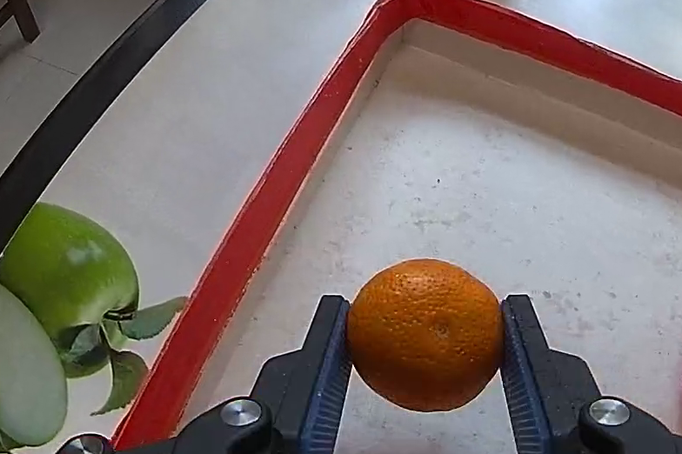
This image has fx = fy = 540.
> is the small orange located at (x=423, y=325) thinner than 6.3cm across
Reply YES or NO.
YES
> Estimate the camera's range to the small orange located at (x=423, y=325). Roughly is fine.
10cm
